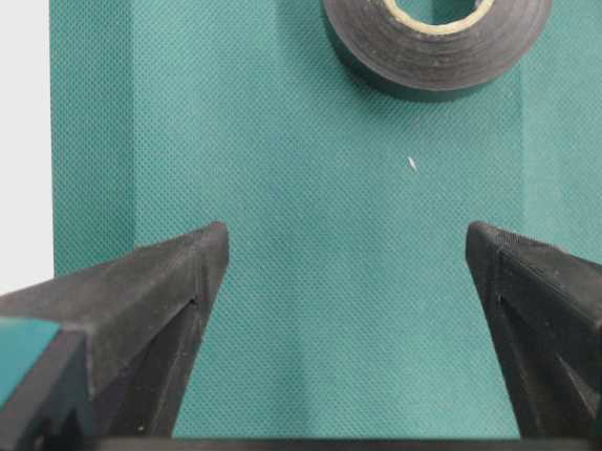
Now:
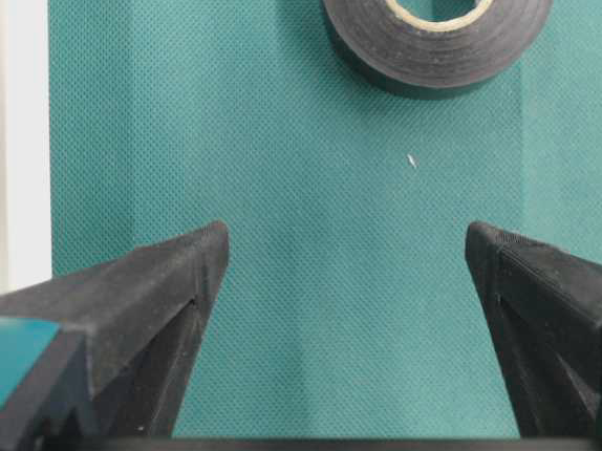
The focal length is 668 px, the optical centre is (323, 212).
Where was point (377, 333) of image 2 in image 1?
[377, 335]
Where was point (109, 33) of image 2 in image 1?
[110, 36]
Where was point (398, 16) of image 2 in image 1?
[398, 19]
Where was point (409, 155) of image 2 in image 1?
[409, 158]
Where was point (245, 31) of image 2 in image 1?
[246, 35]
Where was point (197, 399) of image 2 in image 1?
[199, 401]
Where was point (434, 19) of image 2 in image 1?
[434, 22]
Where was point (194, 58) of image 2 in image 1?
[195, 61]
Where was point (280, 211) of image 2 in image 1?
[281, 213]
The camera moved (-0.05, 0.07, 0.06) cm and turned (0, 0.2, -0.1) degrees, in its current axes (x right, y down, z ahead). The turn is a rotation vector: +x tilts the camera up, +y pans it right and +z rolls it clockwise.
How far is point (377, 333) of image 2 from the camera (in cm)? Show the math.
Same point in image 1: (377, 335)
Lens distortion: small
With the camera's turn undone = (377, 335) rotated by (0, -0.2, 0.1) degrees = (374, 335)
Shift in x = 374 - 377 = -3 px, too small to triangulate
Estimated depth ≈ 20.9 cm
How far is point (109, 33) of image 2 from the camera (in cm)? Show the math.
Same point in image 1: (110, 36)
Lens distortion: small
With the camera's turn undone = (110, 36) rotated by (0, -0.2, 0.1) degrees = (108, 35)
Shift in y = 35 - 33 = 2 px, too small to triangulate
Estimated depth ≈ 21.0 cm
